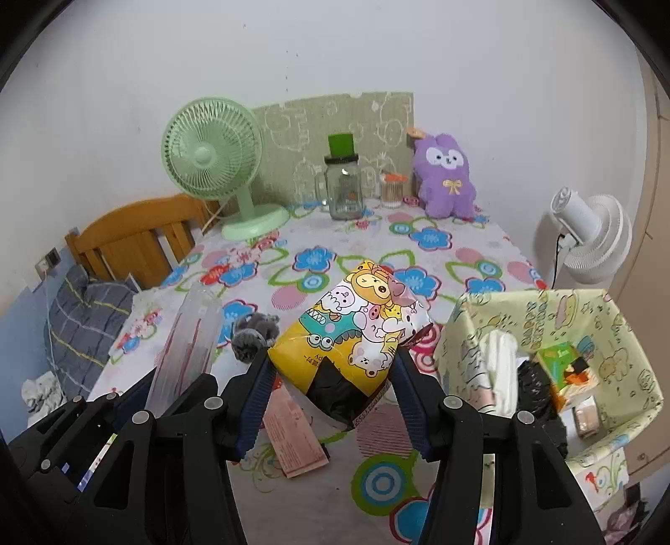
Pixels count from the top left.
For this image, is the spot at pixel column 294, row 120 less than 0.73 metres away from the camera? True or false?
true
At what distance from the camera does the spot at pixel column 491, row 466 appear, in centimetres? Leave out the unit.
8.8
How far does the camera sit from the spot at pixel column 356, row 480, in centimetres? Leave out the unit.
17.0
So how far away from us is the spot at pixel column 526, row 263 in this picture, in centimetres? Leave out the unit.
36.1
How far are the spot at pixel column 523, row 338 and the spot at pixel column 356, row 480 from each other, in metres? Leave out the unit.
0.199
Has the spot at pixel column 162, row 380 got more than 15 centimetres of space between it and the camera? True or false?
false
